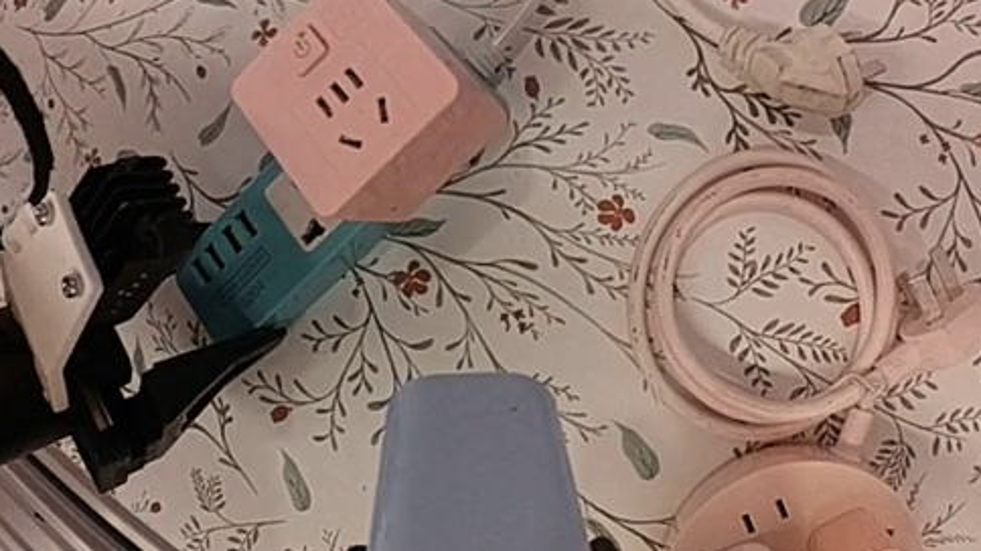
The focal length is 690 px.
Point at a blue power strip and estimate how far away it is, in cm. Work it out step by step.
Position in the image: (268, 260)
Opposite edges: (228, 211), (317, 299)
Span in the image = sqrt((317 - 228)^2 + (299 - 211)^2) = 125 px
Actual span: about 5.4 cm
Depth = focal length * actual span / span in the image = 690 * 5.4 / 125 = 29.8 cm
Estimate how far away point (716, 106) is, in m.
0.258
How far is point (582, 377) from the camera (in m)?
0.263
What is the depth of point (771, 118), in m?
0.251
